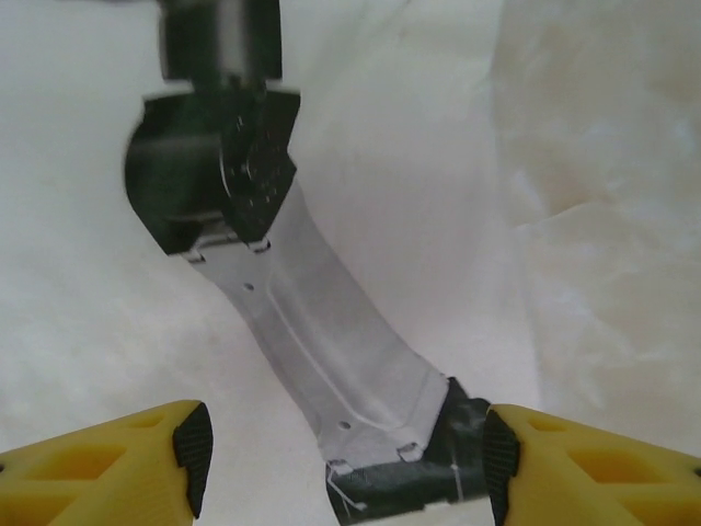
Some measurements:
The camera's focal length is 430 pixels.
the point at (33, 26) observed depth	16.7 cm
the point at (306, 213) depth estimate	17.9 cm
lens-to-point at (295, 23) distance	18.1 cm
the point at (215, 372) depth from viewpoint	17.2 cm
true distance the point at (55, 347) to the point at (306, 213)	11.1 cm
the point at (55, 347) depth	16.5 cm
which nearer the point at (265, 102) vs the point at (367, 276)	The point at (265, 102)
